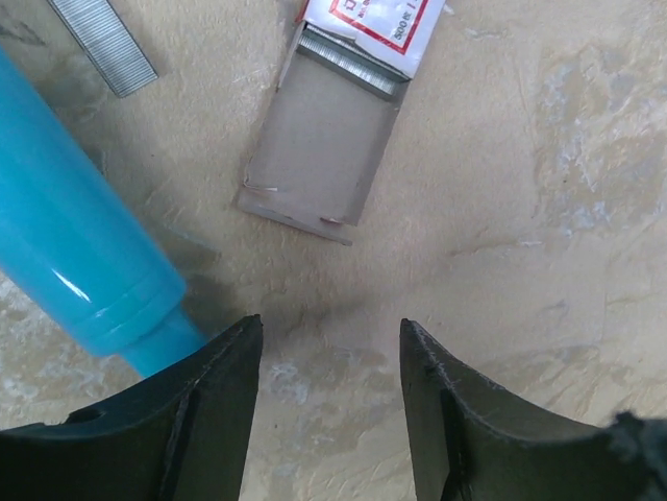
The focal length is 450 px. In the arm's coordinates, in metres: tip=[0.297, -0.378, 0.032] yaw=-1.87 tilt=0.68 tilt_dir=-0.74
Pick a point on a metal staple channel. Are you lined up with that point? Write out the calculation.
Metal staple channel: pixel (115, 62)
Spot straight below the gripper: (315, 309)
Gap right in the picture ≈ -0.057 m
Gap up in the picture ≈ 0.081 m
Picture right, in the arm's axes = (cos(yaw), sin(yaw)) = (cos(-1.87), sin(-1.87)) = (-0.295, -0.956)
Picture up, in the arm's axes = (-sin(yaw), cos(yaw)) = (0.956, -0.295)
Move = gap right × picture right + gap up × picture up = -0.057 × (-0.295, -0.956) + 0.081 × (0.956, -0.295) = (0.094, 0.031) m
Goal = tip + move = (0.297, -0.378) + (0.094, 0.031) = (0.391, -0.347) m
Distance to move = √(0.094² + 0.031²) = 0.099 m
Lined up (within 0.02 m)? 0.099 ≥ 0.02, so no
